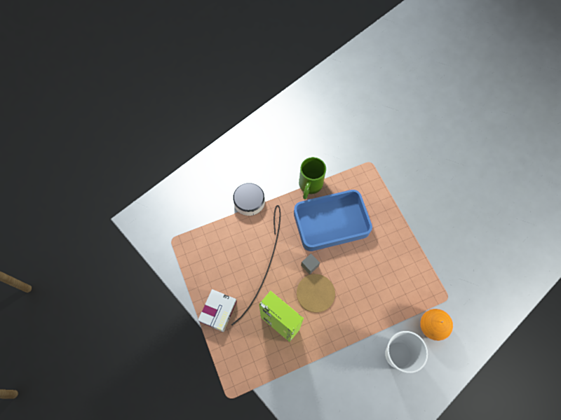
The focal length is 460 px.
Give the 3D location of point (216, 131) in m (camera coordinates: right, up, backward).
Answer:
(-0.287, 0.353, -2.066)

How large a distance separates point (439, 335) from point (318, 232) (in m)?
0.383

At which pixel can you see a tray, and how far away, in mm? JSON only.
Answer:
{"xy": [332, 220], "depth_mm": 1227}

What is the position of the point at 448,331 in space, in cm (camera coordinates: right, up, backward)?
(38.8, -28.1, -106.5)

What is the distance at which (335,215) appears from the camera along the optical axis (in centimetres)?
123.2

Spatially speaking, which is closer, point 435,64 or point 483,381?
point 435,64

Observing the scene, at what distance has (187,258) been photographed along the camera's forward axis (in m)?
1.183

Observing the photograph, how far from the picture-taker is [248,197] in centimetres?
121.4

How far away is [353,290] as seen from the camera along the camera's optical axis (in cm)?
115.8

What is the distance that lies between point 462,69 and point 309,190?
2.129ft

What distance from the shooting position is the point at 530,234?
122.4 cm

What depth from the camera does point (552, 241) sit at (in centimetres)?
121.8

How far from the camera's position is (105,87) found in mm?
2148

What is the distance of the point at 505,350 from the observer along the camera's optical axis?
1720 mm

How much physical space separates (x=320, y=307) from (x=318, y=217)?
0.788 ft

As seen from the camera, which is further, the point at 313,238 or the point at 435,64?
the point at 435,64

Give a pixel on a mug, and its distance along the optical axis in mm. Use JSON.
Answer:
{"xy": [312, 171], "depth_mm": 1277}

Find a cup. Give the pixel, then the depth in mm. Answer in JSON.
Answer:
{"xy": [407, 352], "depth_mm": 1100}

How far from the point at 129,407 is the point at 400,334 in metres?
1.074

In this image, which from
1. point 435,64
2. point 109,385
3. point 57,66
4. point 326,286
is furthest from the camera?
point 57,66
